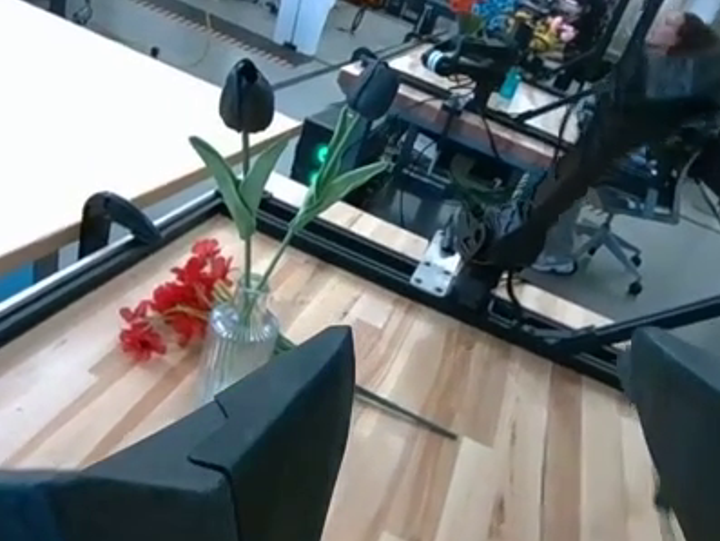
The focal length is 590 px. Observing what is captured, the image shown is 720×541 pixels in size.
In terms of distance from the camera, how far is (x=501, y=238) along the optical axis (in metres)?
0.701

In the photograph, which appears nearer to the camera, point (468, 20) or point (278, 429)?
point (278, 429)

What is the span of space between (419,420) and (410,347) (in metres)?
0.115

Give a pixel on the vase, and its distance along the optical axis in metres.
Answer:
[242, 333], 0.509 metres

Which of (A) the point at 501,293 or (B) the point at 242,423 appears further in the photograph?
(A) the point at 501,293

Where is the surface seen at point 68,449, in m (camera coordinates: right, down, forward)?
(-0.220, 0.136, 0.486)

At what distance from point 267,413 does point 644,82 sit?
1.706ft

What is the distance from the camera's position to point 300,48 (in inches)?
190.00

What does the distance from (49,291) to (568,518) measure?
1.773ft

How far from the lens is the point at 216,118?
1.124m

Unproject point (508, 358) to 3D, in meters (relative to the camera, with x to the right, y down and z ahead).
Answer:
(0.190, 0.113, 0.737)

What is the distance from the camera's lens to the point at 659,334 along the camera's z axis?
9.4 cm

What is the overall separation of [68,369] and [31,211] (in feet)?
0.892

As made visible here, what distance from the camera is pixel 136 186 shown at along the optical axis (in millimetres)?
846

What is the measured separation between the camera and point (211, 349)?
52.0cm

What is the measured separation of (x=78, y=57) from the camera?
116.8 centimetres

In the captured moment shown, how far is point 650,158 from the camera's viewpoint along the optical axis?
169.9cm

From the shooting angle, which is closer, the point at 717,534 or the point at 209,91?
the point at 717,534
